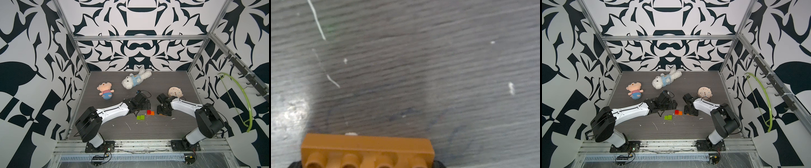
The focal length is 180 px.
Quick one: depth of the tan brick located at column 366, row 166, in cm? around 8.9 cm
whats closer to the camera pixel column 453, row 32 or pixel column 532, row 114 pixel column 453, row 32
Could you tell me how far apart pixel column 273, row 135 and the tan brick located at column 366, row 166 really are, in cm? around 4.9 cm
